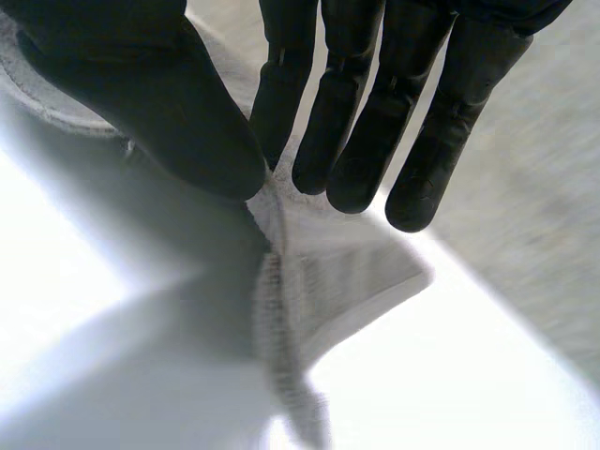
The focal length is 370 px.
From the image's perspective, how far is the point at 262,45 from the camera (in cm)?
72.7

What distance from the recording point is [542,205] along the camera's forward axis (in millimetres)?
550

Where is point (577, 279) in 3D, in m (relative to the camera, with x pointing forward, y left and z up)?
(0.545, -0.418, -0.086)

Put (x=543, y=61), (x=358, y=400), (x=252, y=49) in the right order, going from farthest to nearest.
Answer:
1. (x=252, y=49)
2. (x=543, y=61)
3. (x=358, y=400)

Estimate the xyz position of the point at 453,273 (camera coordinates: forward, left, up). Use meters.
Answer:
(0.583, -0.248, -0.081)

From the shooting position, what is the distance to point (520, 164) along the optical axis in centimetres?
55.3

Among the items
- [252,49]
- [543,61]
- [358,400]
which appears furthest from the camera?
[252,49]

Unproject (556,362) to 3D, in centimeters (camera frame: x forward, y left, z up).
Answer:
(55.5, -39.4, -21.3)

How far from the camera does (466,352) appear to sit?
1.492ft

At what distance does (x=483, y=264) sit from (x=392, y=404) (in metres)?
0.353

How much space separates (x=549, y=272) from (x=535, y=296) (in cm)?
4.5

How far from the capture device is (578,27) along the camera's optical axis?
0.493 m

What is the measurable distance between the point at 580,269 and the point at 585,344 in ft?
0.387

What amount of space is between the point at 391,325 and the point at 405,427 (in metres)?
0.110

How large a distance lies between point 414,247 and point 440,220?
0.303 ft

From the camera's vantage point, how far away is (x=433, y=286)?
20.63 inches

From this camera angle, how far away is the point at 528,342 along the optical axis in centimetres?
55.5

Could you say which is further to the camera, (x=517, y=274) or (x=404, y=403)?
(x=517, y=274)

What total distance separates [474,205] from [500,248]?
0.260ft

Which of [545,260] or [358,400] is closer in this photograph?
[358,400]

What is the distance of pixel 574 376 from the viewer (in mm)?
549

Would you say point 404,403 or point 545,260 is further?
point 545,260

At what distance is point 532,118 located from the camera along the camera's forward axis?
53.5cm
